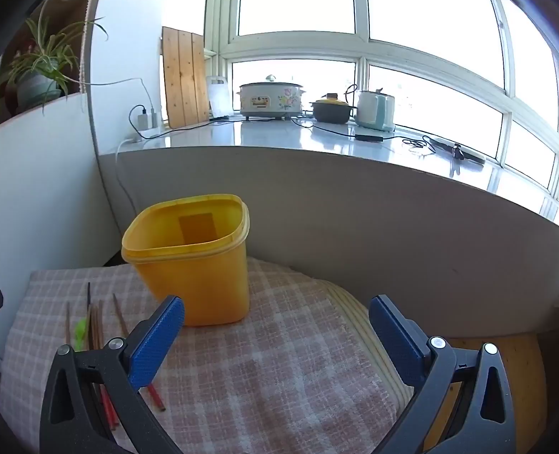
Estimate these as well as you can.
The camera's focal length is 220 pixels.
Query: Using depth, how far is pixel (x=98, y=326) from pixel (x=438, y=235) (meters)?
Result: about 0.580 meters
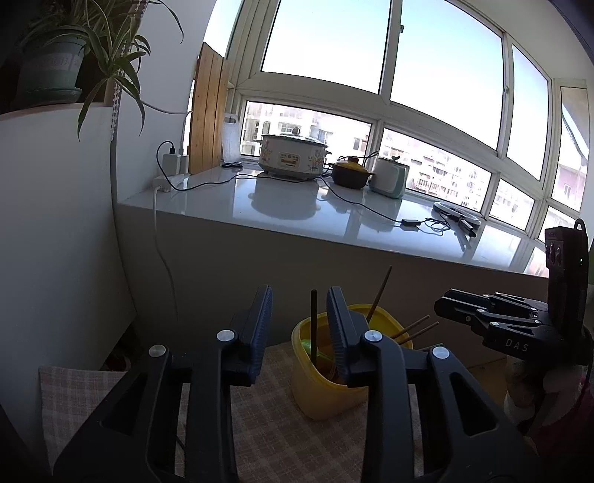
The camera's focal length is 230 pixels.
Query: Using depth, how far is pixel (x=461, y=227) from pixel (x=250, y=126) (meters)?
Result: about 1.030 meters
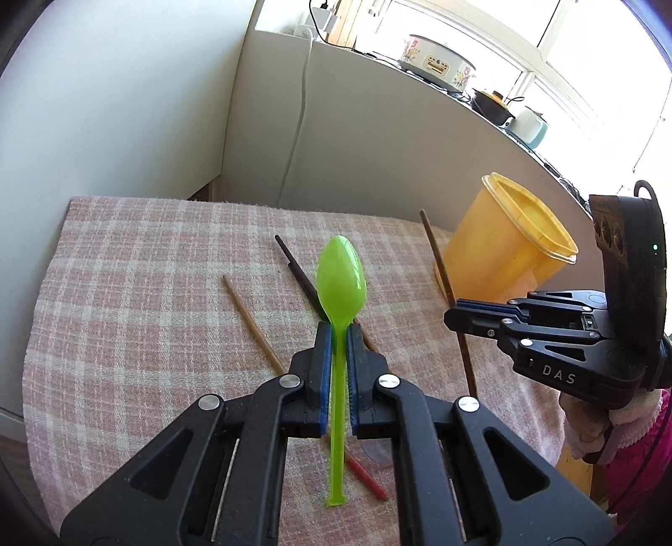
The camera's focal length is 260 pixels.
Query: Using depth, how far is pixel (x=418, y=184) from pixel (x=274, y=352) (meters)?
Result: about 0.349 meters
